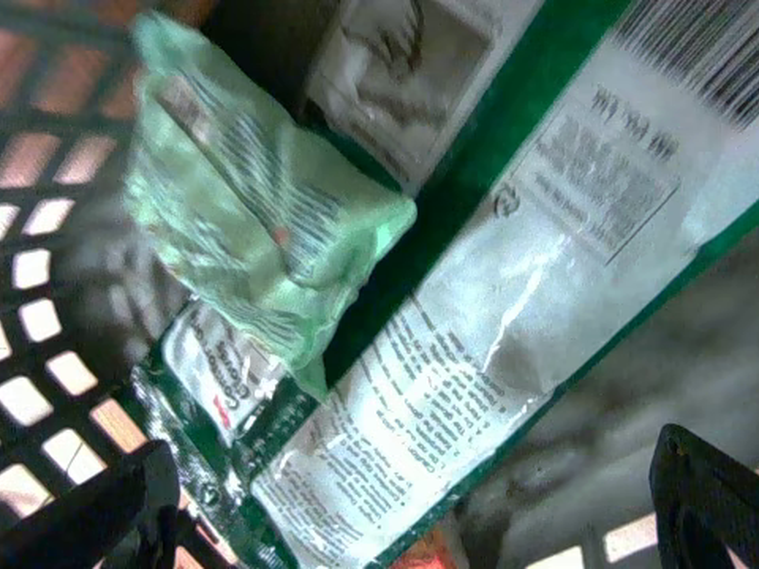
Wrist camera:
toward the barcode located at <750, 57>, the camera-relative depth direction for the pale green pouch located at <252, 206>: closer
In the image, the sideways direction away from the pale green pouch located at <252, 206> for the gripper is right.
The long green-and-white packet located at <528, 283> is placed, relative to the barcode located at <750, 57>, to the left in this shot.
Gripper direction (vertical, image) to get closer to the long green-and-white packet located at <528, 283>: up.
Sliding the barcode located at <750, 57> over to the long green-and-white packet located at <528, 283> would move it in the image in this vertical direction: down.
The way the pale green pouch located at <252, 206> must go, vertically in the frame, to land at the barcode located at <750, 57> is up.
